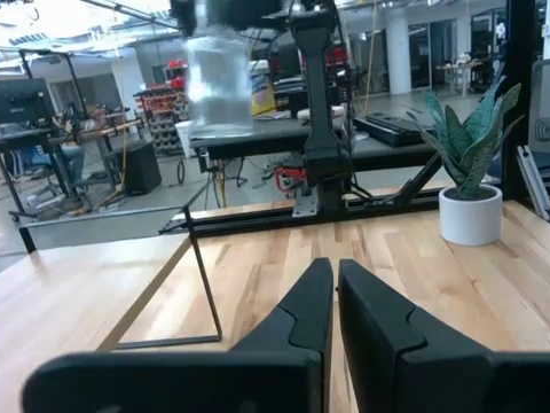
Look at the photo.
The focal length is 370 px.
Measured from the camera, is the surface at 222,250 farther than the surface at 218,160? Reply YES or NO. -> NO.
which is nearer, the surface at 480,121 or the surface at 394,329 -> The surface at 394,329.
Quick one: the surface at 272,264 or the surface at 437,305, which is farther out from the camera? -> The surface at 272,264.
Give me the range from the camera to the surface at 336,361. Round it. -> ~38 centimetres.
